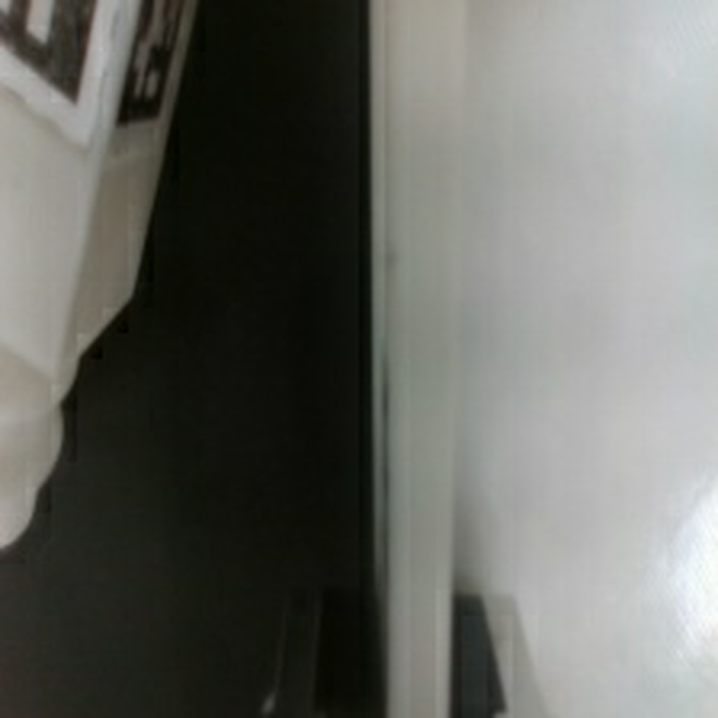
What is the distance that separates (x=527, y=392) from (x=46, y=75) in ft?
0.31

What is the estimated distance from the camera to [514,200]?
0.11m

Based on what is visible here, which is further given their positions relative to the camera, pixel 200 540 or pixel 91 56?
pixel 200 540

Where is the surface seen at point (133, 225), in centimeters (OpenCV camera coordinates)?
(-4.1, -1.3, 9.0)

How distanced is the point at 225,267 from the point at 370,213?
3.0 centimetres

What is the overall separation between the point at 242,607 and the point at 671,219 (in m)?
0.10

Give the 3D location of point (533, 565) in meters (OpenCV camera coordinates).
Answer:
(0.040, 0.028, 0.119)

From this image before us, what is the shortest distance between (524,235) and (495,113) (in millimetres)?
16

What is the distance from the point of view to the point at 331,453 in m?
0.11

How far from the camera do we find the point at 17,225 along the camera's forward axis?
0.07 m

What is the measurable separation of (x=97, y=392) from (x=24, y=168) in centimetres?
4.1

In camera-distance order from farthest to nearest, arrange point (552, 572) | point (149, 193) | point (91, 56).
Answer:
1. point (552, 572)
2. point (149, 193)
3. point (91, 56)

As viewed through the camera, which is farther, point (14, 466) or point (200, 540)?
point (200, 540)

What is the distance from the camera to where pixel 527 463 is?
0.12 m

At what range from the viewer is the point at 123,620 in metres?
0.11

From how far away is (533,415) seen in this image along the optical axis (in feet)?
0.38

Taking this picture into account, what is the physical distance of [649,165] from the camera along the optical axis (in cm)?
10.8

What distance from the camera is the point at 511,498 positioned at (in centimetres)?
11.7

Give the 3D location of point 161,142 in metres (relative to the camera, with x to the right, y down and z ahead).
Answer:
(-0.038, -0.022, 0.094)

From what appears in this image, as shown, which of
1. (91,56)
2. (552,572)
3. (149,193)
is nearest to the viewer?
(91,56)

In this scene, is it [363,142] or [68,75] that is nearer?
[68,75]

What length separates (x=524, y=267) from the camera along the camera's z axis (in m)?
0.11
